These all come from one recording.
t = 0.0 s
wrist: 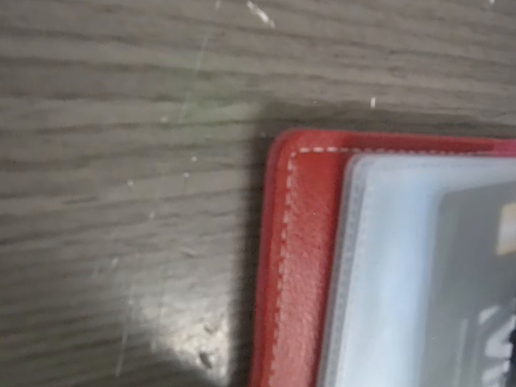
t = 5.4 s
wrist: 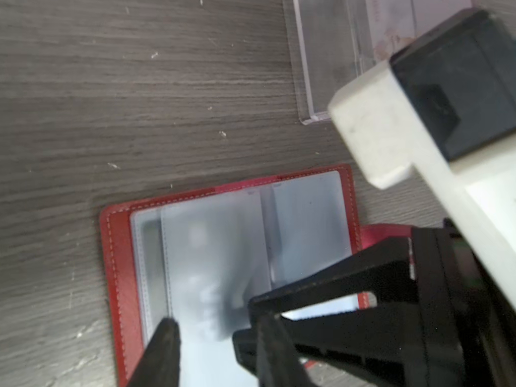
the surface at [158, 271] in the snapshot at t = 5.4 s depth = 16 cm
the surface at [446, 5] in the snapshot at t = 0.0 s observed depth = 10 cm
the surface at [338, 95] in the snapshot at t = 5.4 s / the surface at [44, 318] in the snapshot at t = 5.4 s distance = 14 cm
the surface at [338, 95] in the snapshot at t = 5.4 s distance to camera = 10 cm
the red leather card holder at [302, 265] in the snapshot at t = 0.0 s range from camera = 9 cm
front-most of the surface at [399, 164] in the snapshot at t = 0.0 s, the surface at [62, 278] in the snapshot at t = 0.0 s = the surface at [62, 278] in the snapshot at t = 0.0 s
